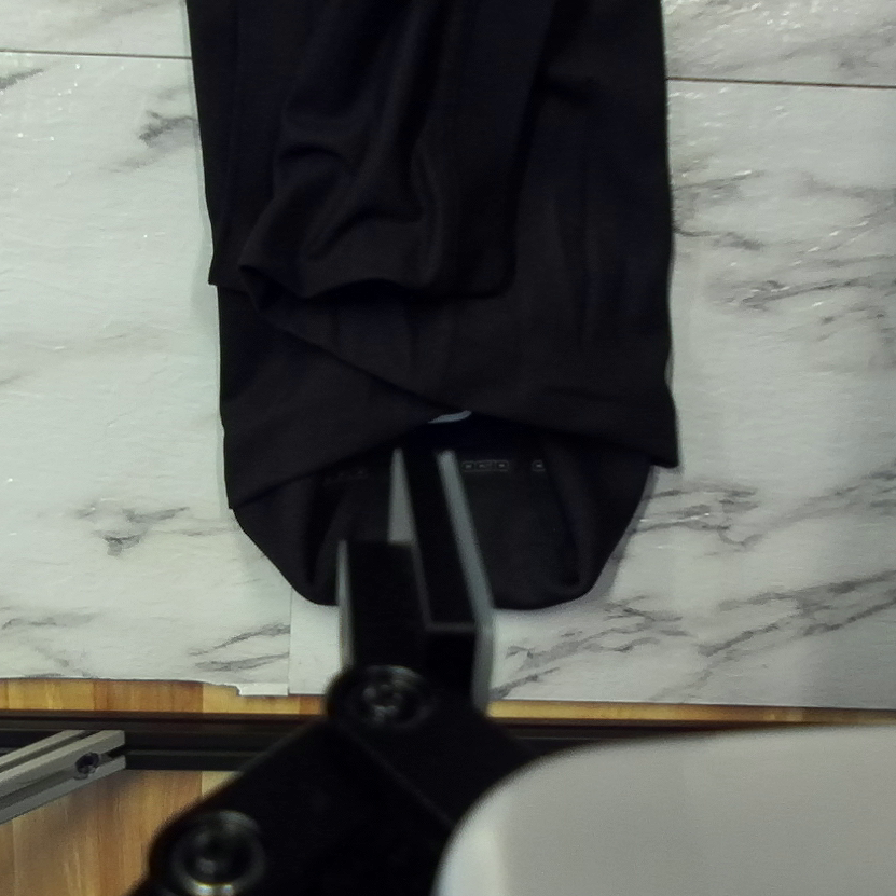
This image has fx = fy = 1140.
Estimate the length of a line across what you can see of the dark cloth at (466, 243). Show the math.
Physical size ~ 18.5 cm
Edges: (214, 253), (668, 236)
Size in the image = sqrt((668 - 214)**2 + (253 - 236)**2) = 454 px
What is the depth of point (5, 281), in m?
0.474
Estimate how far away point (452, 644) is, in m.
0.111
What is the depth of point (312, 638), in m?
0.520
